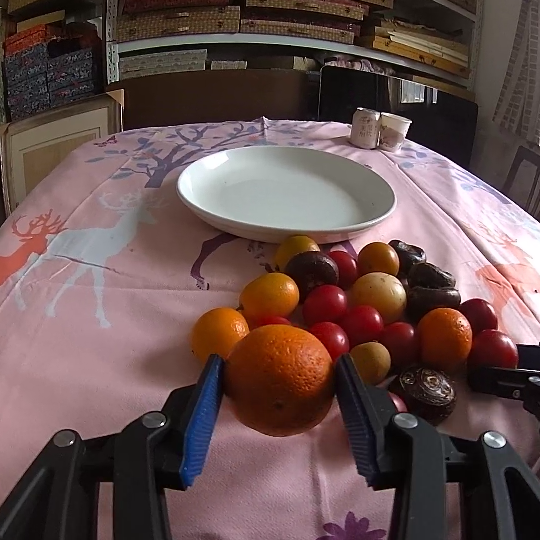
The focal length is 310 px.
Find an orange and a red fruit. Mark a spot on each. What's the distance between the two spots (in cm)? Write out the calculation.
Orange: pixel (278, 371), depth ≈ 10.4 cm
Red fruit: pixel (326, 303), depth ≈ 20.9 cm
Offset in the image plane ≈ 3.7 cm
Depth offset = 20.9 − 10.4 = 10.5 cm
Total distance = √(offset in the image plane² + depth offset²) = √(3.7² + 10.5²) = 11.1 cm
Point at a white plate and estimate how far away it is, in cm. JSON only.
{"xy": [270, 195], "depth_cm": 37.5}
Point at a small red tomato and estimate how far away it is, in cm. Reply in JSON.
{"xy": [493, 348], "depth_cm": 16.5}
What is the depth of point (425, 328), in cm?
18.3
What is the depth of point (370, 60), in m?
1.244
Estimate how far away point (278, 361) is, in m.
0.105
